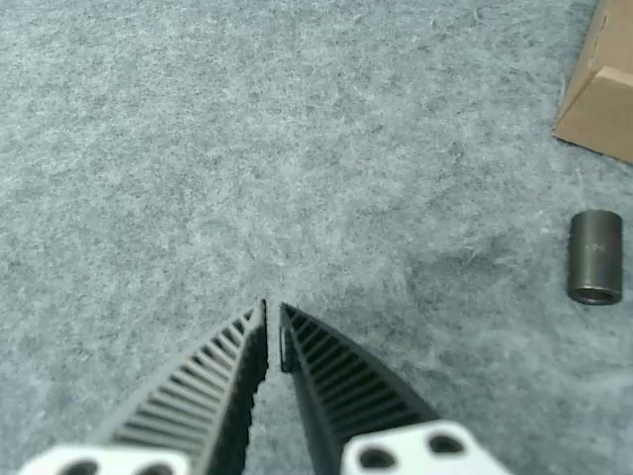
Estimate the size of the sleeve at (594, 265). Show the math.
Physical size ≈ 3.6 cm
Opposite edges: (594, 210), (594, 305)
Size in the image = 305 - 210 = 95 px
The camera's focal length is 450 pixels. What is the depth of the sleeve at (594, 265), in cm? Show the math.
Depth = focal length · physical size / size in the image = 450 · 3.6 / 95 = 17.1 cm
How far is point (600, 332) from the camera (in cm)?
16.7
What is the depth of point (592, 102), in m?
0.18
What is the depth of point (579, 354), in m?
0.17
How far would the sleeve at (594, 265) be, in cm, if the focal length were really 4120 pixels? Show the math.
Depth = focal length · physical size / size in the image = 4120 · 3.6 / 95 = 156.1 cm
